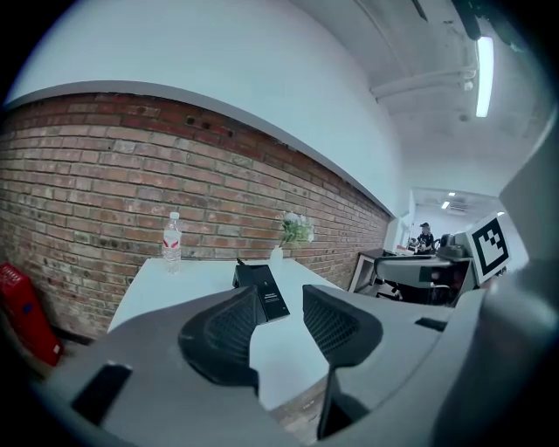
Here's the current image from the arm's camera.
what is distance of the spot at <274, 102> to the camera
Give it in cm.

48.9 centimetres.

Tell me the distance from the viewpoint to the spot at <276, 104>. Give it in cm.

49.6 centimetres.

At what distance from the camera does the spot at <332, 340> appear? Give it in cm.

6.8 centimetres.

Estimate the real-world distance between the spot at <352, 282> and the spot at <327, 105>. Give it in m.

1.936 metres.

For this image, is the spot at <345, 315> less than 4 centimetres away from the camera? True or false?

False.

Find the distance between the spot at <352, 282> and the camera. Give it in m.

1.572 metres.

